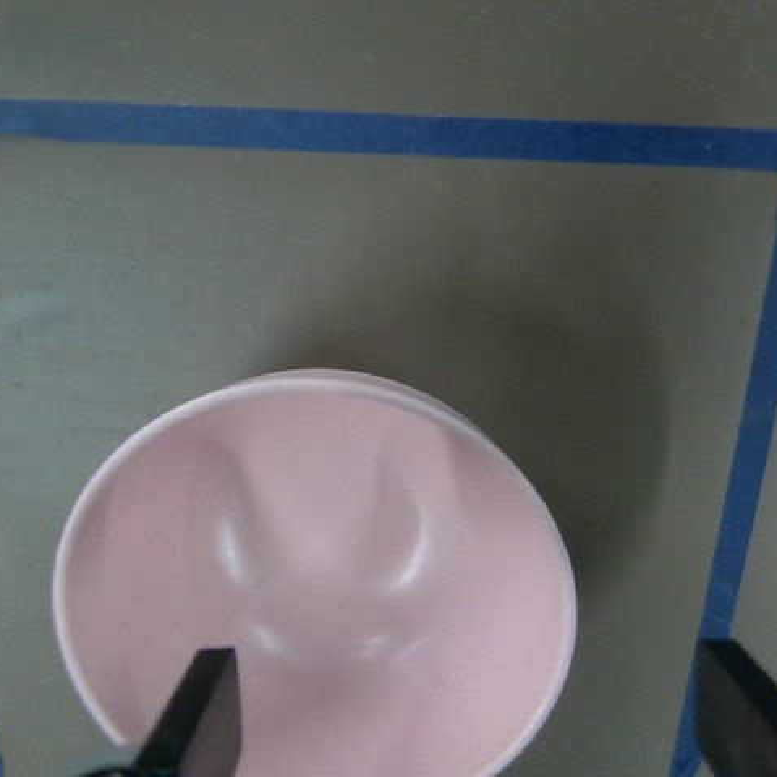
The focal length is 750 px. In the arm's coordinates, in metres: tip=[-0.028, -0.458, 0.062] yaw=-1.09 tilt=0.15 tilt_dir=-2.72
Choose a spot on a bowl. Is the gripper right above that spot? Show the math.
Bowl: at (318, 522)
Spot straight below the gripper: (451, 551)
Offset right in the picture ≈ -0.039 m
Offset up in the picture ≈ 0.005 m
Picture right, in the arm's axes = (cos(yaw), sin(yaw)) = (cos(-1.09), sin(-1.09)) = (0.462, -0.887)
Picture up, in the arm's axes = (-sin(yaw), cos(yaw)) = (0.887, 0.462)
Move = offset right · picture right + offset up · picture up = -0.039 · (0.462, -0.887) + 0.005 · (0.887, 0.462) = (-0.014, 0.037) m
Goal = tip + move = (-0.028, -0.458) + (-0.014, 0.037) = (-0.042, -0.421) m
Length of the move = √((-0.014)² + 0.037²) = 0.040 m
Lined up (within 0.02 m)? 0.040 ≥ 0.02, so no
